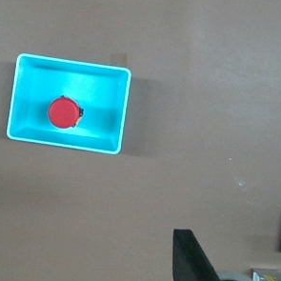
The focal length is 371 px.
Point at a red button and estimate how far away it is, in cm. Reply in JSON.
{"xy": [61, 112], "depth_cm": 45.9}
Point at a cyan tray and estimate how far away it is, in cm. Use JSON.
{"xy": [111, 118], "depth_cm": 53.5}
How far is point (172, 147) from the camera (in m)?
0.529
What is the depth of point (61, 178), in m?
0.535
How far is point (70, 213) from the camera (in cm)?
53.7
